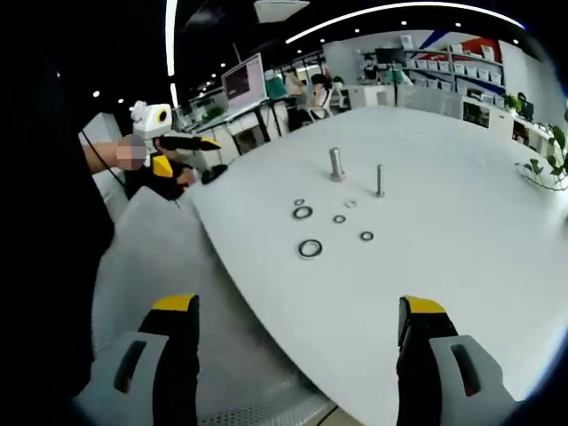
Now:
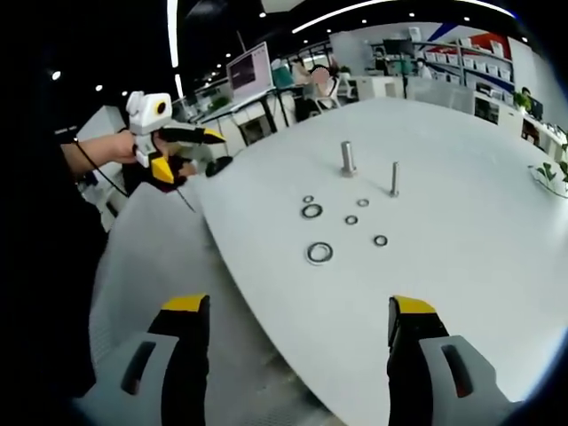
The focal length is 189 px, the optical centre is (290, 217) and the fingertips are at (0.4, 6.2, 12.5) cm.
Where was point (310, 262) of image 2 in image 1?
[301, 257]
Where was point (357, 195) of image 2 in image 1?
[345, 197]
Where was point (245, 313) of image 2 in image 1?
[244, 311]
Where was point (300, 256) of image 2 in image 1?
[292, 253]
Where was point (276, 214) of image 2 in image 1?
[269, 216]
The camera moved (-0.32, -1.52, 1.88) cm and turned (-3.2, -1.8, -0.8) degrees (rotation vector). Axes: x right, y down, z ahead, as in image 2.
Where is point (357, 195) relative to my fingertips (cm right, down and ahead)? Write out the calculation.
Match in image 1: (345, 197)
Lens distortion: small
Without the rotation = (345, 197) rotated by (3.2, 1.8, 0.8) degrees = (352, 187)
Shift in y = 187 - 195 = -8 px, too small to triangulate
Depth by eye ≈ 30.1 cm
Right of the camera ≈ 11.2 cm
Down from the camera ≈ -3.6 cm
From the fingertips = (right, down, depth) - fingertips = (11.2, -3.6, 30.1) - (0.4, 6.2, 12.5) = (10.8, -9.8, 17.6) cm
Would the fingertips close on that exact spot? no
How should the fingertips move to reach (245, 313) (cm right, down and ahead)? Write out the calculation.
Match in image 1: (244, 311)
Lens distortion: too large to triangulate
Depth by eye ≈ 20.8 cm
Right of the camera ≈ -5.6 cm
Down from the camera ≈ 12.0 cm
From the fingertips = (right, down, depth) - fingertips = (-5.6, 12.0, 20.8) - (0.4, 6.2, 12.5) = (-6.0, 5.8, 8.3) cm
Would the fingertips close on that exact spot? no
